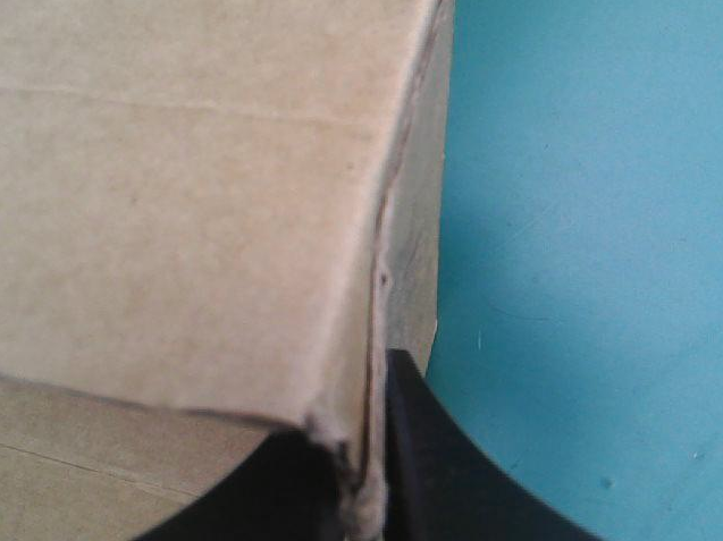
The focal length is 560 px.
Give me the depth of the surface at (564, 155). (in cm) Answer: 25.0 centimeters
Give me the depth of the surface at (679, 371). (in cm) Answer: 23.3 centimeters
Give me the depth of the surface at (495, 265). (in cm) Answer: 25.6 centimeters
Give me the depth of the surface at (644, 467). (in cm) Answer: 23.5 centimeters
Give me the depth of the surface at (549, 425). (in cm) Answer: 24.6 centimeters
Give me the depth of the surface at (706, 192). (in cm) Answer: 23.3 centimeters
